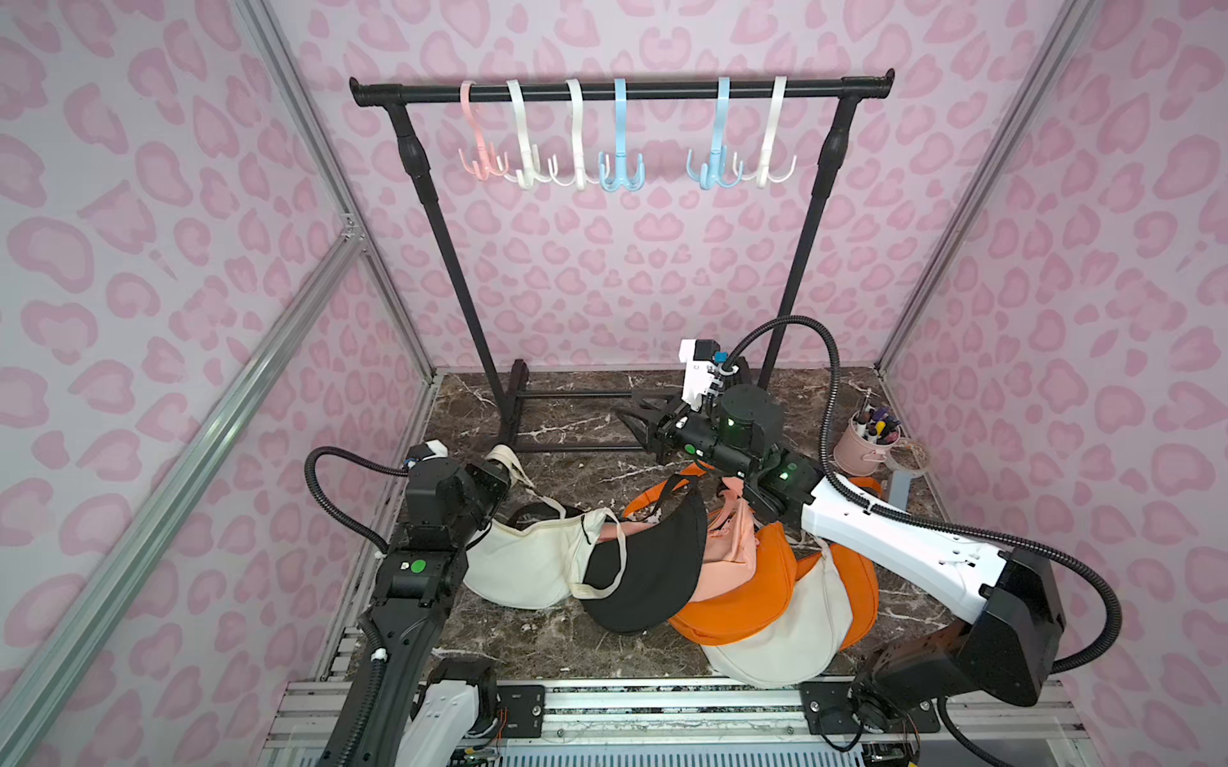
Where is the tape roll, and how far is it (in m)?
(911, 456), 1.059 m
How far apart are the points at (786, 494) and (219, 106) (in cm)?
91.5
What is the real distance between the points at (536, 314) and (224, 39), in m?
0.66
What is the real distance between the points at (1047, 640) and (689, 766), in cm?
50.8
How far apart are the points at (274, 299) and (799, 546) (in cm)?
101.0
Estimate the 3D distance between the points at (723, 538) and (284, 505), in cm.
74.8
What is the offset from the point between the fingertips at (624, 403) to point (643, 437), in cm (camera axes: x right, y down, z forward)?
2.6, 4.8, -2.9
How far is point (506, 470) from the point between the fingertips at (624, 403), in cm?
21.4
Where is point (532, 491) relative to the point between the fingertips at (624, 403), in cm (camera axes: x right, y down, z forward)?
-14.8, 14.1, 6.8
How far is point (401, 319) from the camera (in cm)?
111.2
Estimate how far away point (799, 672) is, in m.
0.76
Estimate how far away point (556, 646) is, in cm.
81.3
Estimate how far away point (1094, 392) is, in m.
0.72
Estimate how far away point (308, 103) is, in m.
0.78
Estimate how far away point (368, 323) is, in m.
1.02
